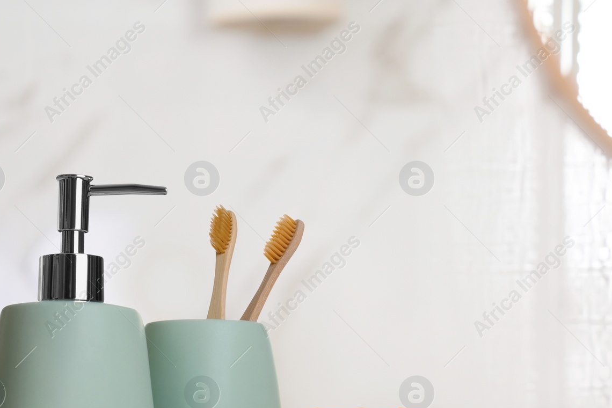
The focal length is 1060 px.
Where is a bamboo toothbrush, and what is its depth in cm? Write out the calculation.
Location: (221, 257)
Opposite edges: (217, 318), (222, 205)
Span in pixels = sqrt((222 - 217)^2 + (318 - 205)^2) = 113 px
True span: about 6.2 cm
Distance = focal length * true span / span in pixels = 1060 * 6.2 / 113 = 58.2 cm
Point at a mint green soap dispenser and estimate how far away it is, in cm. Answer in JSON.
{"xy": [72, 399], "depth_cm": 48.5}
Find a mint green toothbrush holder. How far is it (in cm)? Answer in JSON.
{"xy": [209, 384], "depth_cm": 54.1}
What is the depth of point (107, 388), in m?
0.492
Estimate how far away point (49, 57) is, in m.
0.707
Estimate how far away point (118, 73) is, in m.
0.710
